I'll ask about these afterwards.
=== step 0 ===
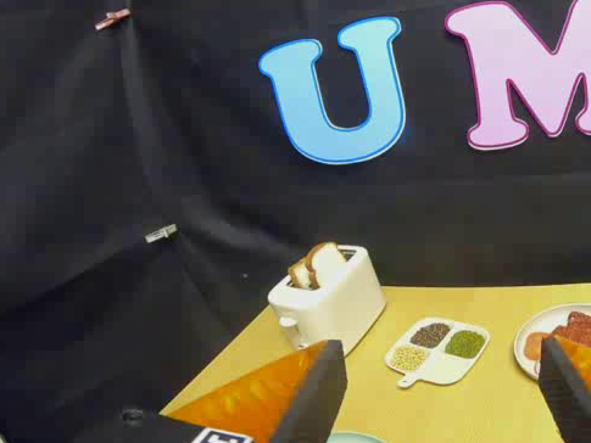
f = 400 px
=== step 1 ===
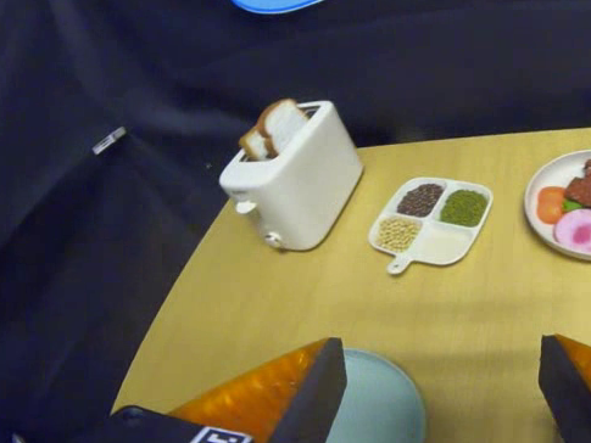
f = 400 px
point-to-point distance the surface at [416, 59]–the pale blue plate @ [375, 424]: 64.7 cm
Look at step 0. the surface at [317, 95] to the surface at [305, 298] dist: 47.5 cm
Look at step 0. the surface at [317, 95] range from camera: 81.7 cm
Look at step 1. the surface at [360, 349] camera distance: 43.2 cm
